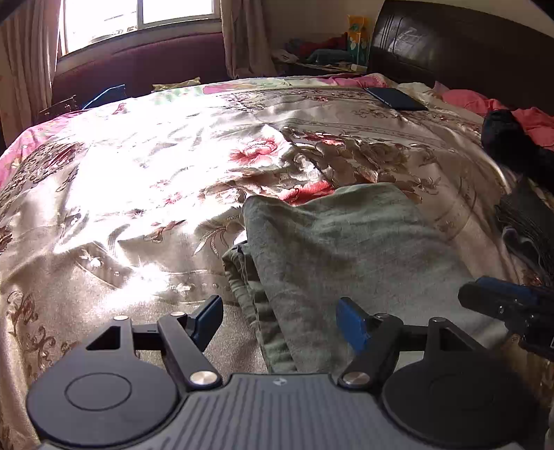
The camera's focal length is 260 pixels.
Camera distance of the point at [340, 254]? (in cm) Round it. Answer in a sentence.
The point at [340, 254] has a depth from the camera of 20cm.

How much distance lies between the point at [460, 272] and the point at [474, 272], point to point? (in cm) Round it. Answer in a sentence.
The point at [460, 272] and the point at [474, 272] are 7cm apart.

Please tell me the depth of the point at [431, 114] as seen from the camera. (in cm) Round it. Answer in a sentence.
The depth at the point at [431, 114] is 69cm.

Please determine whether the point at [92, 133] is closer to the camera than the point at [333, 136].
no

Need to know the nearer one: the point at [460, 272] or the point at [443, 241]. Answer in a sentence.
Of the two, the point at [460, 272] and the point at [443, 241], the one nearest the camera is the point at [460, 272].

the depth at the point at [474, 272]? (in cm) Round it. Answer in a sentence.
Relative to the camera, the point at [474, 272] sits at a depth of 22cm.

need distance the point at [431, 114] to the point at [443, 241]
(in cm) Round it. Answer in a sentence.
The segment joining the point at [431, 114] and the point at [443, 241] has a length of 71cm.

